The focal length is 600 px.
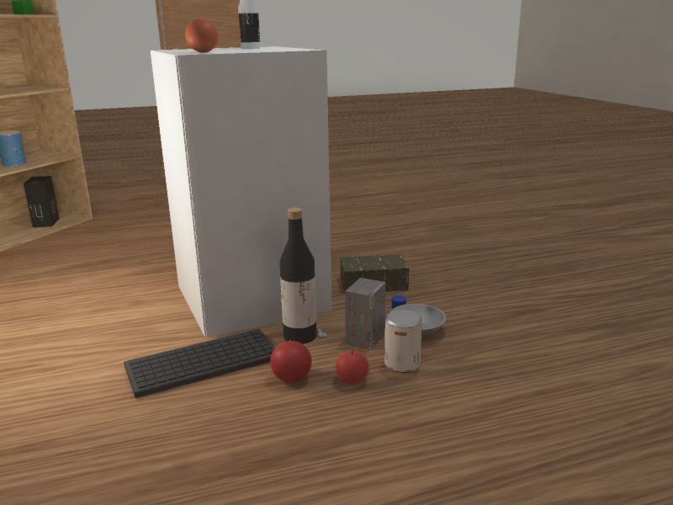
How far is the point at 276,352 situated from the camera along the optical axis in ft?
3.825

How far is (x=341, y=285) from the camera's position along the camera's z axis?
5.314 ft

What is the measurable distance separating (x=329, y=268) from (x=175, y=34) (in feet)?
5.925

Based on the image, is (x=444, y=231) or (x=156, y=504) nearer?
(x=156, y=504)

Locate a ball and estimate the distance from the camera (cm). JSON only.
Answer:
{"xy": [202, 35], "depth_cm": 120.0}

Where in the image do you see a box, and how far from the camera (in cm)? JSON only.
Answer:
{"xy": [365, 313], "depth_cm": 127.2}

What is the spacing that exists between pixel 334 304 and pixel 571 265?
728 millimetres

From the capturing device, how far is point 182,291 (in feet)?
5.157

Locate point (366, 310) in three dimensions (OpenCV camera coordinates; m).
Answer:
(0.064, 0.123, 1.268)

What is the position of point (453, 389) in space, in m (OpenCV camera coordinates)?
(0.228, 0.265, 1.155)

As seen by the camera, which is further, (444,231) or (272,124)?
(444,231)

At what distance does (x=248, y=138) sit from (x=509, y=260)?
2.991 ft

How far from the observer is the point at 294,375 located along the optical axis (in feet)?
3.781

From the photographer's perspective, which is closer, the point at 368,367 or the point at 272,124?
the point at 368,367

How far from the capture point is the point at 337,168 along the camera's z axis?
9.621 feet

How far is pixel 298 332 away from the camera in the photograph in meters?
1.316

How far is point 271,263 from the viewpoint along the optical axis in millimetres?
1368

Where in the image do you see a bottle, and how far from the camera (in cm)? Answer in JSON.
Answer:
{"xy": [298, 284], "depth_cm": 127.4}

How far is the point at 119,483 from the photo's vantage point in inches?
36.58

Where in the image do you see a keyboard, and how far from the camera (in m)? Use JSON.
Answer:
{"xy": [198, 362], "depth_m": 1.232}

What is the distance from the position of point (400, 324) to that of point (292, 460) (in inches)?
13.58
